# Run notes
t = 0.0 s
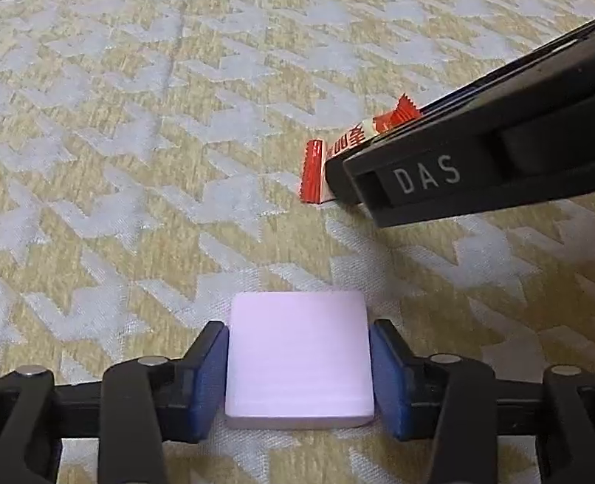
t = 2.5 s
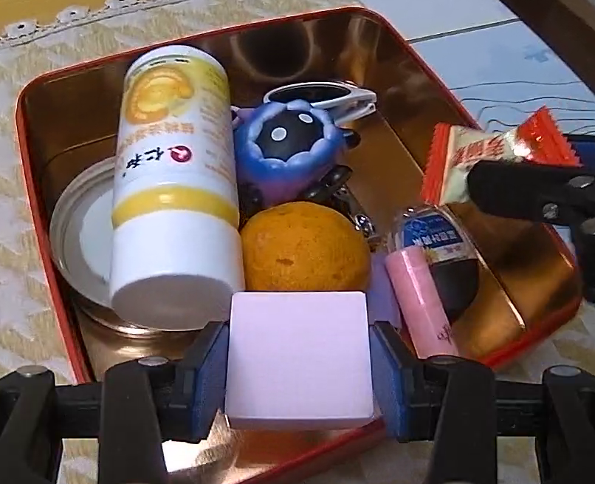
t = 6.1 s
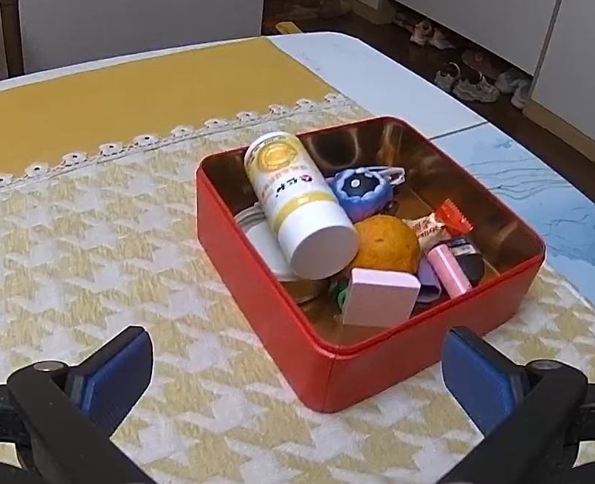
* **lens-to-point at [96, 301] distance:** 356 mm
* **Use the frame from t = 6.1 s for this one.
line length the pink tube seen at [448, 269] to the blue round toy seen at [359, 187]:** 84 mm
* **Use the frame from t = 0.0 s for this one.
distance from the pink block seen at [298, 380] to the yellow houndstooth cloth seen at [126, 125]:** 149 mm
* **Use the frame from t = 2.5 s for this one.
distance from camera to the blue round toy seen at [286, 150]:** 220 mm
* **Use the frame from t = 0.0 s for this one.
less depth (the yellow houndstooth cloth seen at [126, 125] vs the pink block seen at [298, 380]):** the pink block
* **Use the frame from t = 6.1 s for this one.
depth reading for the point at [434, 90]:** 637 mm
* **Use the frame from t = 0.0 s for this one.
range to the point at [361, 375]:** 148 mm
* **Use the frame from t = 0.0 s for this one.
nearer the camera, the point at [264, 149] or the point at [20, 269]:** the point at [20, 269]
